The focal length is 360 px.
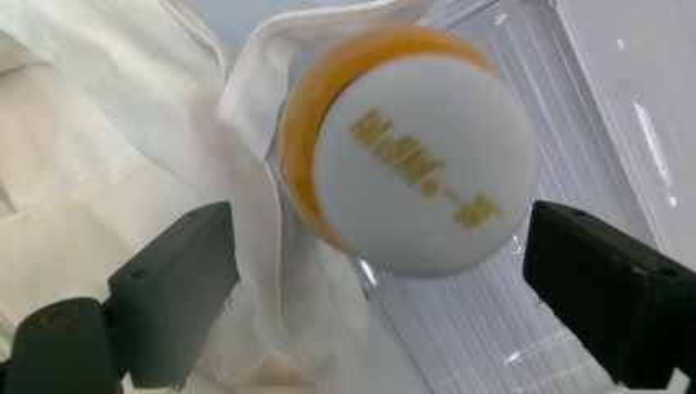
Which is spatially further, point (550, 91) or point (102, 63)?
point (550, 91)

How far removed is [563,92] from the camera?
205mm

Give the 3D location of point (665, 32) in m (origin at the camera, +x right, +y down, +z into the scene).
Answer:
(0.176, -0.091, 0.197)

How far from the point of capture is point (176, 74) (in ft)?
0.501

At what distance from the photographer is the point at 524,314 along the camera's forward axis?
233 millimetres

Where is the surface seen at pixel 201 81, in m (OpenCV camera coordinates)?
(-0.064, -0.051, 0.156)

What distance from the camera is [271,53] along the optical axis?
0.152m

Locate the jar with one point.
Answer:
[411, 148]

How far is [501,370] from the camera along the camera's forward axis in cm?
24.2

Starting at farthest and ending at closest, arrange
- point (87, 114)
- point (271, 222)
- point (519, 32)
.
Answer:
point (87, 114) → point (519, 32) → point (271, 222)

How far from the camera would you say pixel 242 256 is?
0.155 meters

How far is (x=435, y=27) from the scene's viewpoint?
0.659 ft

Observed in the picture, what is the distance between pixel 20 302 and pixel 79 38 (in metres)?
0.153

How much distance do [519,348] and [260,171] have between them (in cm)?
20.8

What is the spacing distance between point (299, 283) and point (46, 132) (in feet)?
0.651

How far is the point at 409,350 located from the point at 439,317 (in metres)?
0.031

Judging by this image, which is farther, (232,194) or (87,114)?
(87,114)

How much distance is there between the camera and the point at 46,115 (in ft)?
0.726

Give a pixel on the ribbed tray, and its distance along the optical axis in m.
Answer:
[591, 123], 0.207 m
